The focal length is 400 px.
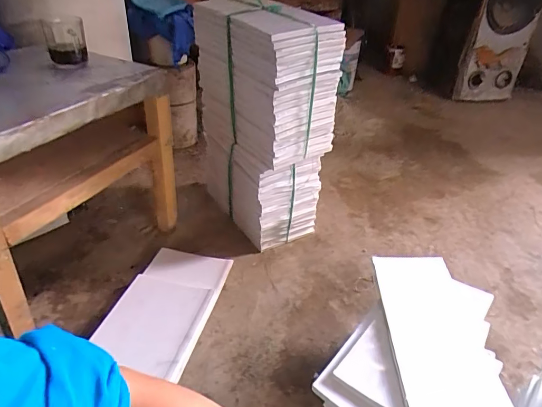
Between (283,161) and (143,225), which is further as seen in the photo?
(143,225)

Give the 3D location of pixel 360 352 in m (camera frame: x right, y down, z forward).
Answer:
(0.126, 0.211, 0.556)

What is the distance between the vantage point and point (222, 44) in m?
0.817

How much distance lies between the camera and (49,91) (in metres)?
0.667

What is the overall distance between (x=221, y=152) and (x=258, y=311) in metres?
0.432

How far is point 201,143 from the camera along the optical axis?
131.3cm

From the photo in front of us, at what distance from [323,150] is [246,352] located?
1.407 feet

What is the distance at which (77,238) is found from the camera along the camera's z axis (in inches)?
38.63

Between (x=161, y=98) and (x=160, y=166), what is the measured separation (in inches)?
5.70

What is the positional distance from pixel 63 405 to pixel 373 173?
1.127 meters

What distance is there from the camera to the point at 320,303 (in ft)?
2.643

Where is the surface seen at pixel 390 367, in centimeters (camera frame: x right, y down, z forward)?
(16.5, 22.6, 54.2)

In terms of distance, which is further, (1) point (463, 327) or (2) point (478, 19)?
(2) point (478, 19)

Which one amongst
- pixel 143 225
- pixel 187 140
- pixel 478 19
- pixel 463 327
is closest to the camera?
pixel 463 327

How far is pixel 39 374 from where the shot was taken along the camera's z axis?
0.222 m

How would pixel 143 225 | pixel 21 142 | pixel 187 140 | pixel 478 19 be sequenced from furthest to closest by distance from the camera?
pixel 478 19 > pixel 187 140 > pixel 143 225 > pixel 21 142

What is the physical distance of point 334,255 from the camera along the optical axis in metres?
0.917

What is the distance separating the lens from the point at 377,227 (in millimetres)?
1028

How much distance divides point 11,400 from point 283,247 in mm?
749

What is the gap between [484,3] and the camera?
169.2cm

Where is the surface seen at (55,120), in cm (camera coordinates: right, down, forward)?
(-32.0, -12.4, 59.7)

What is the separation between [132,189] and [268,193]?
50.1 centimetres

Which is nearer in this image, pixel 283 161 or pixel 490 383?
pixel 490 383
